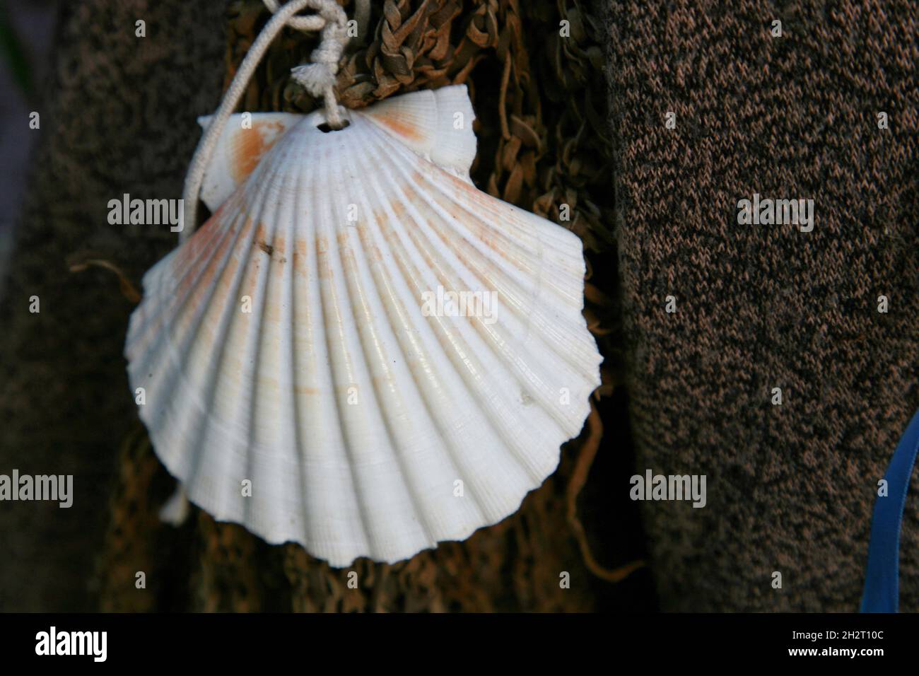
The scallop shell at (360, 336) sits 23 cm from the camera.
In this photo, of pixel (733, 493) and pixel (712, 86), the more distant one is pixel (733, 493).
Straight-line distance, the scallop shell at (360, 336) to pixel (830, 481): 12 cm.
